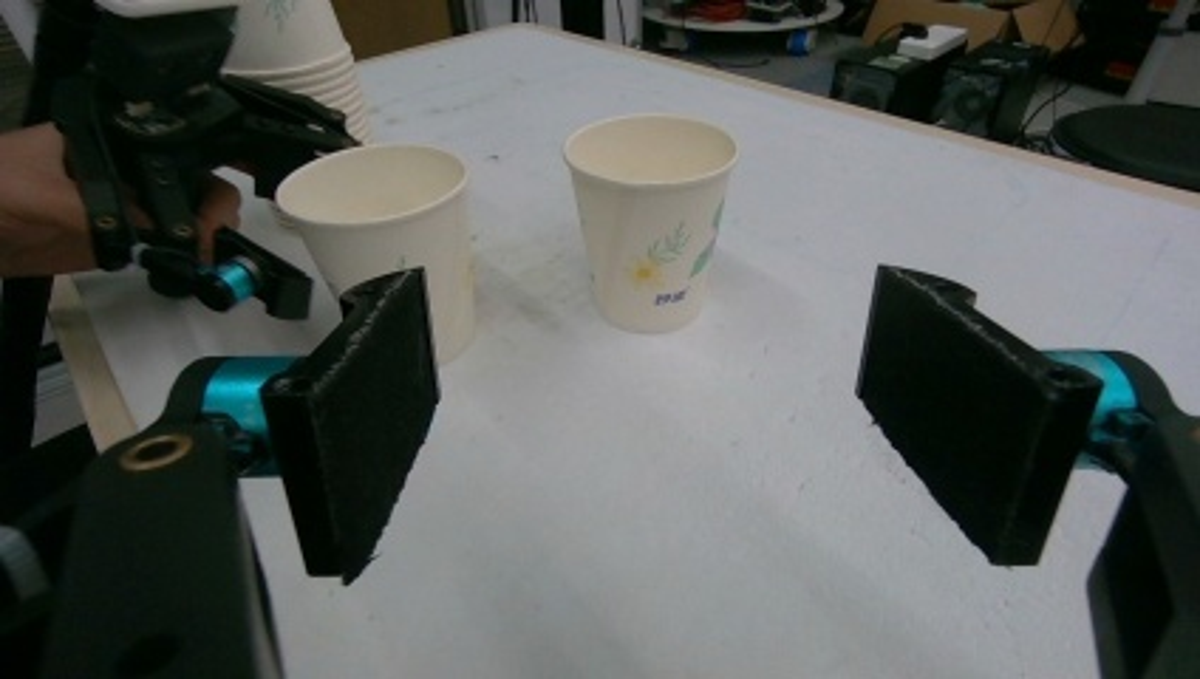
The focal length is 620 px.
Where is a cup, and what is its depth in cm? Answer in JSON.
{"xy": [652, 162], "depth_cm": 28.7}
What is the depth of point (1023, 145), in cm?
163.8
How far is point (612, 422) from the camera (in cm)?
24.5
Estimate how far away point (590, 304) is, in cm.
30.6
